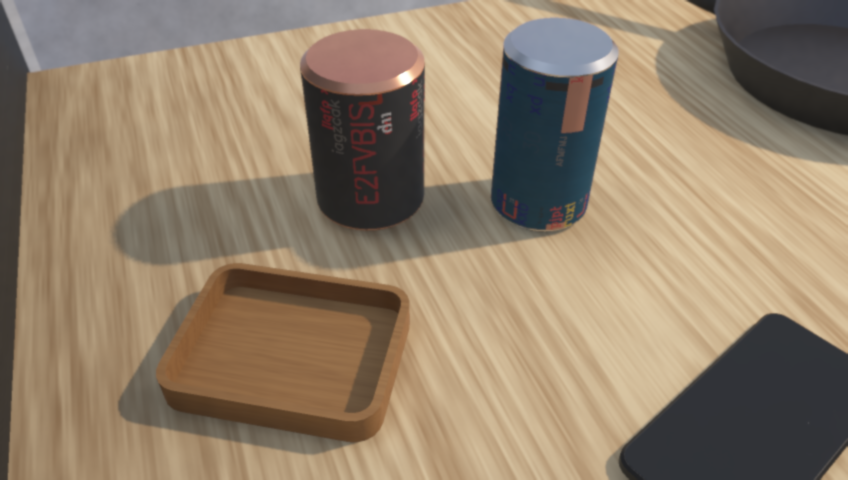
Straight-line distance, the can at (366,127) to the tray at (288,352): 135 mm.
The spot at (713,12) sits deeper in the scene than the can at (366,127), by 237 mm.
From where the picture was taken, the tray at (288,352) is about 399 mm away.
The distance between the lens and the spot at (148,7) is 802 mm.
